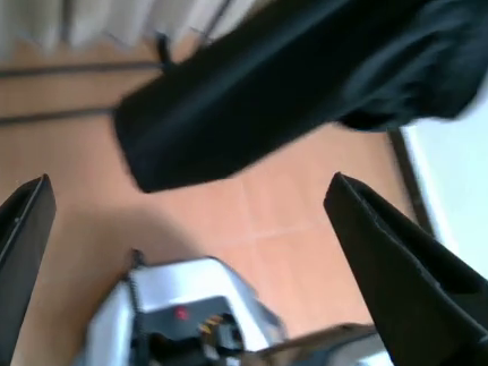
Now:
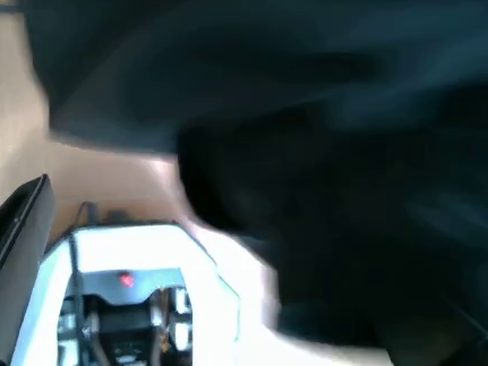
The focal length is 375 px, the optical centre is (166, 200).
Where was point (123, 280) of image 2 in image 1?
[179, 313]
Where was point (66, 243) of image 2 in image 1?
[125, 286]
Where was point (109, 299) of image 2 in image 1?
[168, 336]
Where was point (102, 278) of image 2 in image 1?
[160, 315]
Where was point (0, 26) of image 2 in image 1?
[36, 132]
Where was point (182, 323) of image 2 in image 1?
[233, 356]
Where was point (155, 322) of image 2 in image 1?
[210, 355]
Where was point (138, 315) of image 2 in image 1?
[194, 354]
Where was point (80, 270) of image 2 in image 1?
[141, 311]
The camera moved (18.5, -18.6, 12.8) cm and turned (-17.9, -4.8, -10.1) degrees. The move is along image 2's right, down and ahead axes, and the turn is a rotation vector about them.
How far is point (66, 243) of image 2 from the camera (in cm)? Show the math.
In image 1: (125, 286)
Lens distortion: small
Corrected for the turn = (125, 286) rotated by (17.9, 4.8, 10.1) degrees = (153, 162)
Parallax in x = 153 - 66 = 87 px
Pixels from centre = 153 - 166 = -13 px
Depth = (focal length × move right - pixels from centre × move ahead) / parallax = (375 × 18.5 - (-13) × 12.8) / 87 = (6937.5 - (-166.4)) / 87 = 7103.9 / 87 = 81.7 cm
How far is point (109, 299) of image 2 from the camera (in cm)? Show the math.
In image 1: (168, 336)
Lens distortion: small
Corrected for the turn = (168, 336) rotated by (17.9, 4.8, 10.1) degrees = (186, 215)
Parallax in y = 215 - 299 = -84 px
Pixels from centre = 215 - 200 = 15 px
Depth = (focal length × move down - pixels from centre × move ahead) / parallax = (375 × (-18.6) - 15 × 12.8) / (-84) = (-6975 - 192) / (-84) = -7167 / (-84) = 85.3 cm
